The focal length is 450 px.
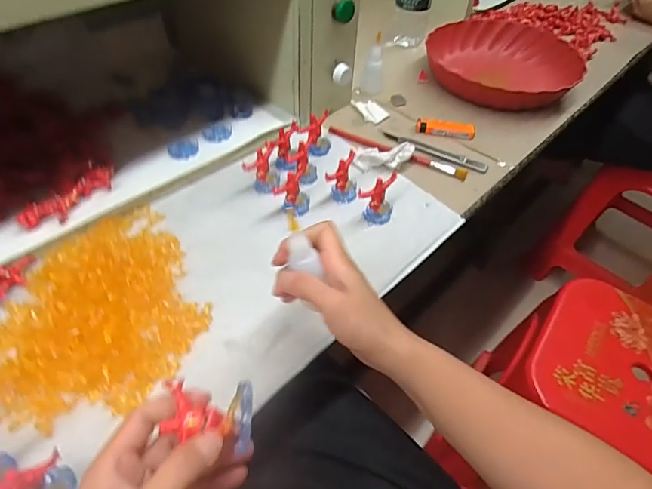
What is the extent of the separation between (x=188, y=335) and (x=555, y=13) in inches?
37.87

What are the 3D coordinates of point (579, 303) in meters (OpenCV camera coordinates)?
(0.421, 0.098, 0.745)

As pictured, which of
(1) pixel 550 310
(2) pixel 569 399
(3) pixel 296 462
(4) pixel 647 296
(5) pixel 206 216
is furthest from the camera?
(4) pixel 647 296

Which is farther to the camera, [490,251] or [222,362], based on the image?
[490,251]

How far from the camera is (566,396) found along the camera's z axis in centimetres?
64.3

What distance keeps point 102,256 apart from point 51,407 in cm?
14.3

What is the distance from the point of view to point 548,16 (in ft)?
2.999

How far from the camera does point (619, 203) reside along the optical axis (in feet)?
4.831

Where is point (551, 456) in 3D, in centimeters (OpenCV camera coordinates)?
(14.4, 13.6, 28.7)

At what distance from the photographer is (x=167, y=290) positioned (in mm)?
426

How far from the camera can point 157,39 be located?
70.8cm

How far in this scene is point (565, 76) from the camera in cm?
70.9

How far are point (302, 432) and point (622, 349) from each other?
1.782 ft

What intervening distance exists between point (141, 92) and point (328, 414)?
49.7cm

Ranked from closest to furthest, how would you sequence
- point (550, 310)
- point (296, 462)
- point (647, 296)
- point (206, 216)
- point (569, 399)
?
point (296, 462), point (206, 216), point (569, 399), point (550, 310), point (647, 296)

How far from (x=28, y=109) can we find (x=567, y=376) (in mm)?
796

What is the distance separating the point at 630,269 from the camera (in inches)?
59.61

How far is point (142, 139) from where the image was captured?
57.1cm

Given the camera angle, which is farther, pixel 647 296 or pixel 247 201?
pixel 647 296

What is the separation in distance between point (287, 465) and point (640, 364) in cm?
57.1

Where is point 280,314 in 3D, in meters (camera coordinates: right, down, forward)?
(-0.043, 0.066, 0.423)

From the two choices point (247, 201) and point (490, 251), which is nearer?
point (247, 201)

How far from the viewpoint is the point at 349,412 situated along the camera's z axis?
0.483 m
